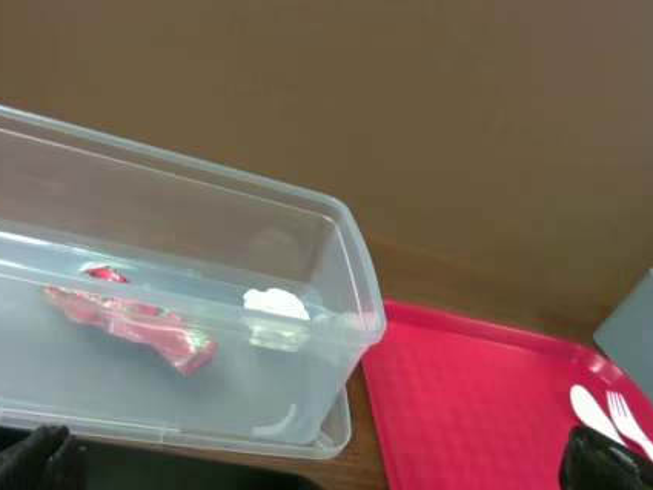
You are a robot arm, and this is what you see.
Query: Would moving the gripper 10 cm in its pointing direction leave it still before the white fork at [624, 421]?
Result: yes
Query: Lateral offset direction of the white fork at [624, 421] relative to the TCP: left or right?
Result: right
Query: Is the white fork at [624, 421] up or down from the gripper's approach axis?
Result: down
